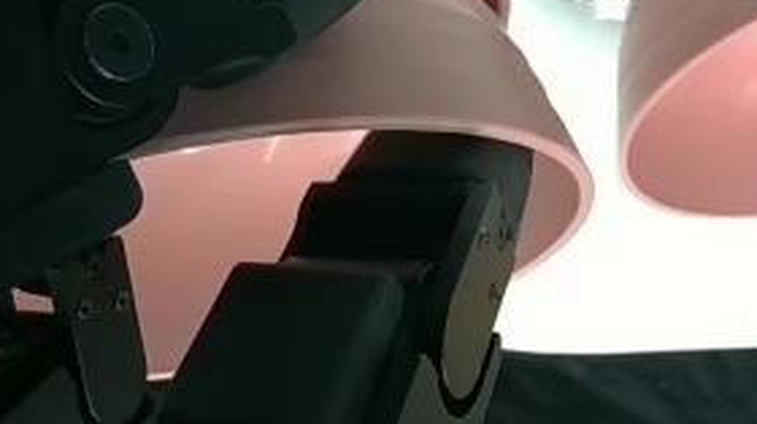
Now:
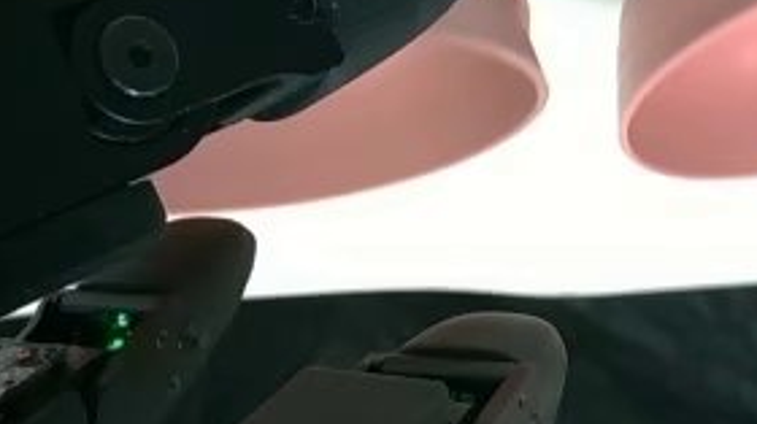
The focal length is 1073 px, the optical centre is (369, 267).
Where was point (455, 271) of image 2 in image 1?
hidden
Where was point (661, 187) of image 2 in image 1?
[661, 229]
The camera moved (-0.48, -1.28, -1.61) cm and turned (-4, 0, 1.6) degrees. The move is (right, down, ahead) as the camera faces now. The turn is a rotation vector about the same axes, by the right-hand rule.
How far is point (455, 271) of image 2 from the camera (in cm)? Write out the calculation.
In image 1: hidden, so can't triangulate
Estimated depth ≈ 54.9 cm
